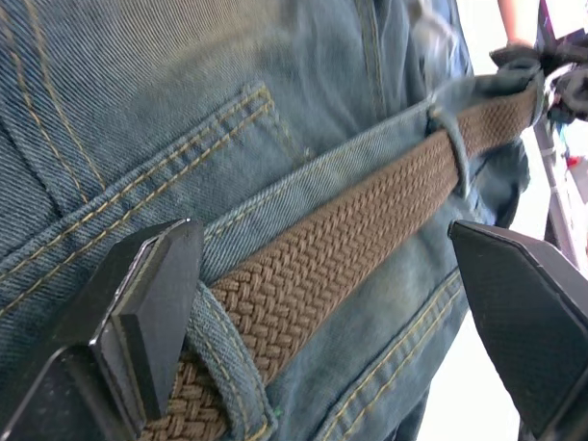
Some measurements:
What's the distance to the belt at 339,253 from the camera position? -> About 5.1 inches.
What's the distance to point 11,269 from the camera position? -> About 3.1 inches.
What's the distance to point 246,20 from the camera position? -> About 5.4 inches.
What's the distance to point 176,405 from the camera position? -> About 3.3 inches.
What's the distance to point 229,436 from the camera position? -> About 3.6 inches.
